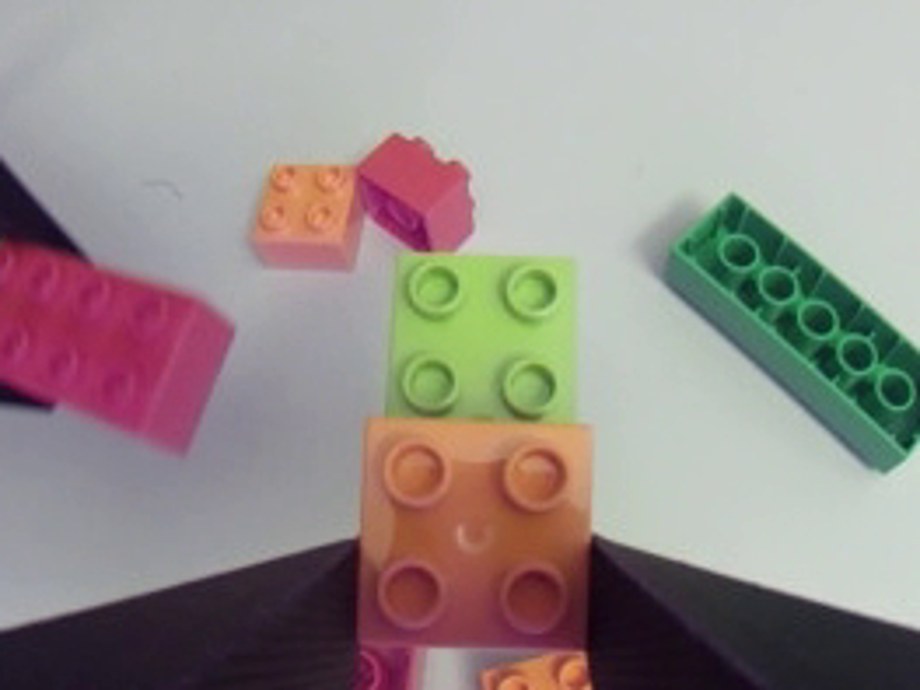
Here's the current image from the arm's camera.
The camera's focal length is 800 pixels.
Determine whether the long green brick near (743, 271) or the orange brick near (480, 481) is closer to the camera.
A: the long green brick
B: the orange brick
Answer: B
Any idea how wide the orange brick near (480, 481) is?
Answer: 1.2 inches.
